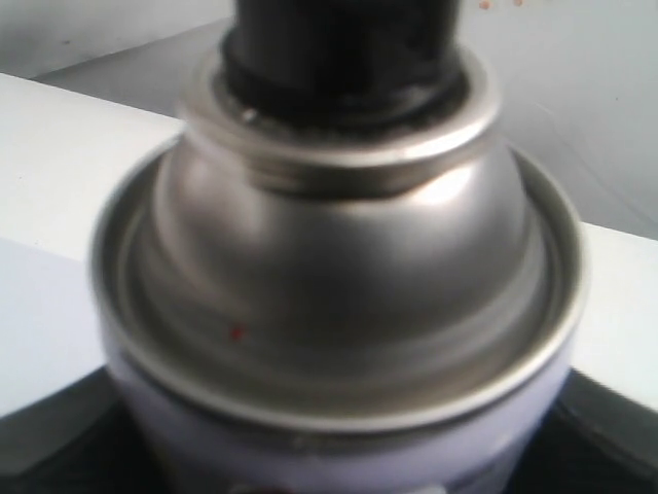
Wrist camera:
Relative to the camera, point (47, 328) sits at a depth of 24.1cm.
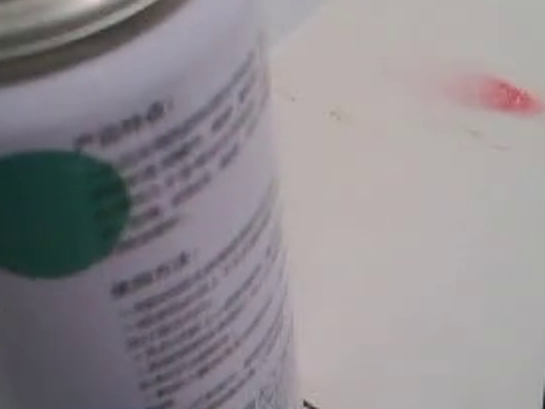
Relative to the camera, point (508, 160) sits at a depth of 26.9cm.
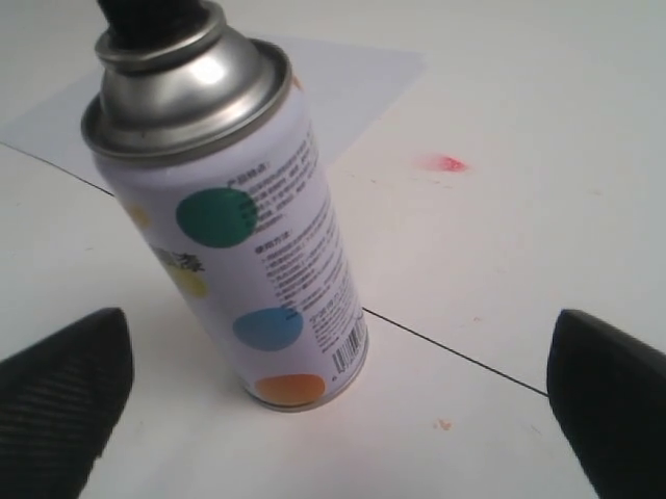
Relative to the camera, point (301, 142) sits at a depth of 13.9cm.
